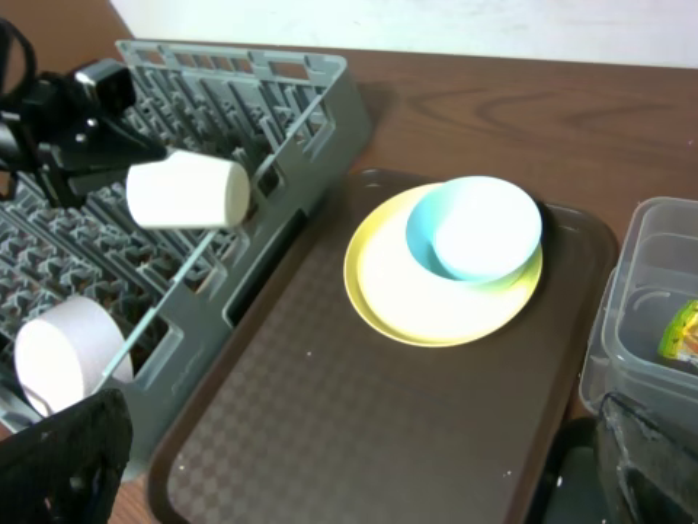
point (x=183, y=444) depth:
43 centimeters
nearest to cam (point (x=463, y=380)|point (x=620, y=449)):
point (x=620, y=449)
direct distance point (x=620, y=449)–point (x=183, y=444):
42 centimeters
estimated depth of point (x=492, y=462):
35 centimeters
